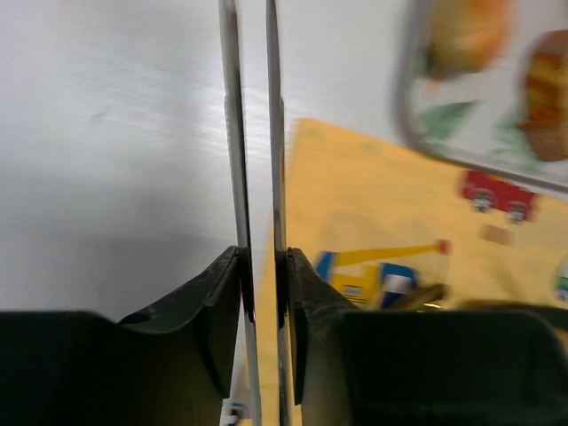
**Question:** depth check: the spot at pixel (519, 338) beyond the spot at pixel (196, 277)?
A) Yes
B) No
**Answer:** B

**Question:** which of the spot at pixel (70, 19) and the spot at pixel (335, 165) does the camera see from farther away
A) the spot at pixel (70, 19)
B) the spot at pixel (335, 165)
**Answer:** B

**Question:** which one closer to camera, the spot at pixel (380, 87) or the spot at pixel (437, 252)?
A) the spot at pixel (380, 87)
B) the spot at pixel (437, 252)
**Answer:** A

